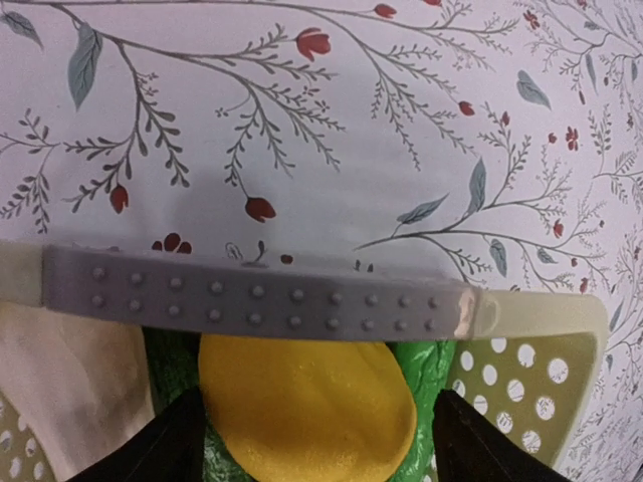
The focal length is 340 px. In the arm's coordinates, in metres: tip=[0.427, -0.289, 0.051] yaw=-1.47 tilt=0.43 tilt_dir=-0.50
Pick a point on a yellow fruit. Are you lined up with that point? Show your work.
Yellow fruit: at (302, 411)
Going straight down, the gripper lands at: (319, 409)
Error right in the image ≈ -0.006 m
Error up in the image ≈ 0.003 m
Image right, in the arm's axes = (cos(yaw), sin(yaw)) = (cos(-1.47), sin(-1.47)) = (0.101, -0.995)
Image up, in the arm's axes = (-sin(yaw), cos(yaw)) = (0.995, 0.101)
Move = error right × image right + error up × image up = -0.006 × (0.101, -0.995) + 0.003 × (0.995, 0.101) = (0.002, 0.006) m
Goal = tip + move = (0.427, -0.289) + (0.002, 0.006) = (0.429, -0.283) m
Length of the move = √(0.002² + 0.006²) = 0.006 m
Lined up (within 0.02 m)? 0.006 < 0.02, so yes
